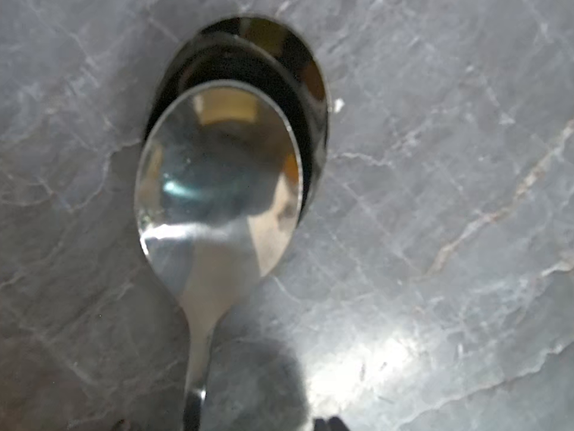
Input: For this image, determine the depth of the spot at <514, 109>.
Output: 0.117 meters
Input: For this image, determine the depth of the spot at <48, 144>.
Output: 0.083 meters
Input: For this image, determine the depth of the spot at <415, 427>.
Output: 0.117 meters
Input: For this image, determine the depth of the spot at <302, 318>.
Output: 0.104 meters
Input: For this image, determine the depth of the spot at <317, 185>.
Output: 0.102 meters
Input: For this image, determine the depth of the spot at <550, 24>.
Output: 0.118 meters
